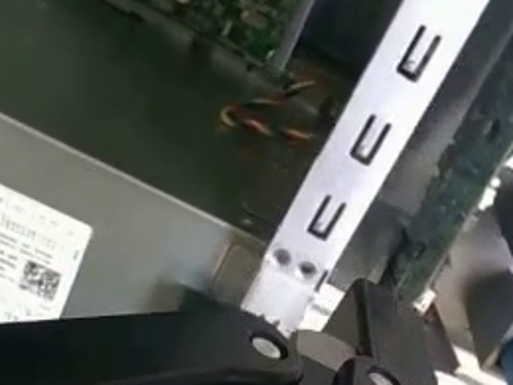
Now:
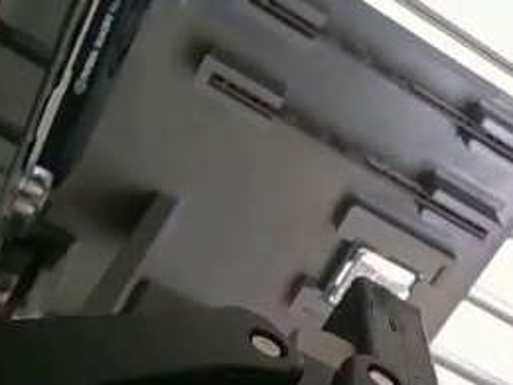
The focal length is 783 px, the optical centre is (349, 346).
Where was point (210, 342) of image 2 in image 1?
on the gripper
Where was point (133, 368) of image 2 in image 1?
on the gripper
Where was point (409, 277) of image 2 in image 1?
out of view
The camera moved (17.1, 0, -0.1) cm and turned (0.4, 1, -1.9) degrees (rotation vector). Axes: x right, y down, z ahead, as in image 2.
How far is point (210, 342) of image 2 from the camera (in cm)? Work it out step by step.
In image 1: it moves with the camera, so can't triangulate
Depth by eye ≈ 10.5 cm
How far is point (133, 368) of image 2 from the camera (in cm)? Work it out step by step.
In image 1: it moves with the camera, so can't triangulate
Depth by eye ≈ 9.2 cm
